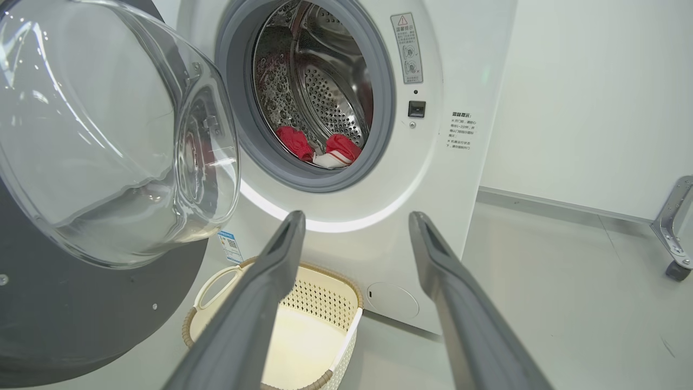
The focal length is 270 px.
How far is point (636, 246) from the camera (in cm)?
73.3
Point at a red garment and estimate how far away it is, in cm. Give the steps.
Pixel: (292, 137)
Endpoints: (281, 126), (312, 157)
Size in pixels = sqrt((312 - 281)^2 + (157 - 126)^2) = 44 px
Real size: about 9.4 cm
Distance from the camera = focal length * real size / size in pixels = 270 * 9.4 / 44 = 57.7 cm
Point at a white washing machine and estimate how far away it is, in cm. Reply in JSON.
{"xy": [405, 56], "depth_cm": 31.4}
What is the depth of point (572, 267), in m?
0.684
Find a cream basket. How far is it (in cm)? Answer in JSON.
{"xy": [321, 307], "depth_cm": 55.2}
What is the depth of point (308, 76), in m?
0.742
